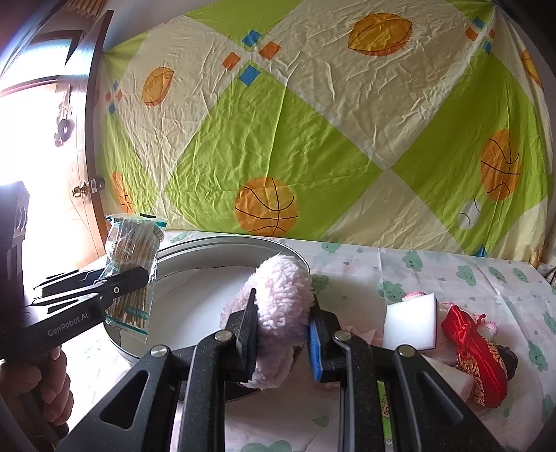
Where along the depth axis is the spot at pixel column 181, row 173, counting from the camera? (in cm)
48.6

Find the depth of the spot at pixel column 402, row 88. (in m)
0.270

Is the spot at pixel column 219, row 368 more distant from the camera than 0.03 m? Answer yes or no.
Yes

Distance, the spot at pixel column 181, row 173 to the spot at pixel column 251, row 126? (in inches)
8.9

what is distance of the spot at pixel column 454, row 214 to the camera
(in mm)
339

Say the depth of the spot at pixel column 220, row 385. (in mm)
56

